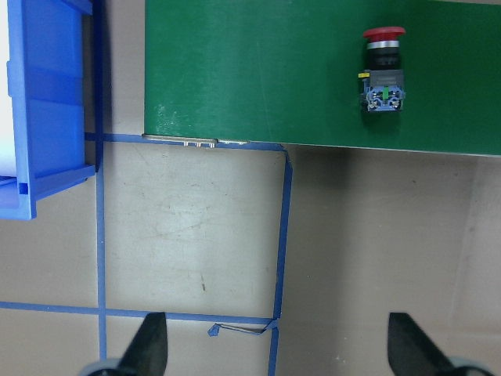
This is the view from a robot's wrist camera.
[request] Please report the left/right offset of the glossy red mushroom-capped button from the gripper. Use inches. Round it.
[reply] right by 5 inches
[request] L/R offset to the blue bin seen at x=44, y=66 from the tips, in inches? Round it.
[reply] left by 9 inches
[request] I want to know how far the blue bin is from the camera. Use inches. Round it.
[reply] ~14 inches
